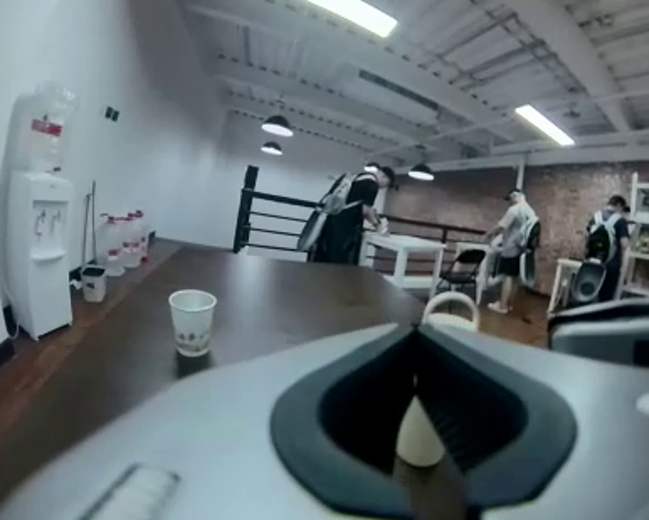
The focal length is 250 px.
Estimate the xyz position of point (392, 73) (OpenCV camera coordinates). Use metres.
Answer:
(0.665, -2.141, 2.338)

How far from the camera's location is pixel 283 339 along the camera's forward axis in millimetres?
531

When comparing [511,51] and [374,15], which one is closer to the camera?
[374,15]

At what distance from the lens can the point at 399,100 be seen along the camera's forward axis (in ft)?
9.528

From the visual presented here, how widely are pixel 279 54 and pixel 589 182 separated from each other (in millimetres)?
5006

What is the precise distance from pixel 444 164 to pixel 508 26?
11.858ft

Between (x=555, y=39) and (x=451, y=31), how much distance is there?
106.7 centimetres

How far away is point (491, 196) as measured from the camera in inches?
157.03

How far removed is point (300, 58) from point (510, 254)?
3919mm

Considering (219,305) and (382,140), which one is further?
(382,140)

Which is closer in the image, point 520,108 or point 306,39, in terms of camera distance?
point 520,108

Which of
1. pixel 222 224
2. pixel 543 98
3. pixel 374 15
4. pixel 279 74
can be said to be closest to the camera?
pixel 374 15

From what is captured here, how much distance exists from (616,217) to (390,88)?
3.079m

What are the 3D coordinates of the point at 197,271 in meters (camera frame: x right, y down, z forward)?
(-0.386, 0.044, 0.797)

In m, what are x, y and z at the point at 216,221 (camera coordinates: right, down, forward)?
(-2.430, -0.781, 5.755)

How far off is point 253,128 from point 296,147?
3.501ft

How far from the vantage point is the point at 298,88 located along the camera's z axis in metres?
3.739

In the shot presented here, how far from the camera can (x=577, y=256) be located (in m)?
2.498

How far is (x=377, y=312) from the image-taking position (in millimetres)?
715

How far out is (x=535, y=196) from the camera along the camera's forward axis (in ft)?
10.250

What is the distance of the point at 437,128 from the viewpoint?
3902mm

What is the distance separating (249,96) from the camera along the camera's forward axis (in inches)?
185.50

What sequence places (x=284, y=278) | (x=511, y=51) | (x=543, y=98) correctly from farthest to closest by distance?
1. (x=543, y=98)
2. (x=511, y=51)
3. (x=284, y=278)
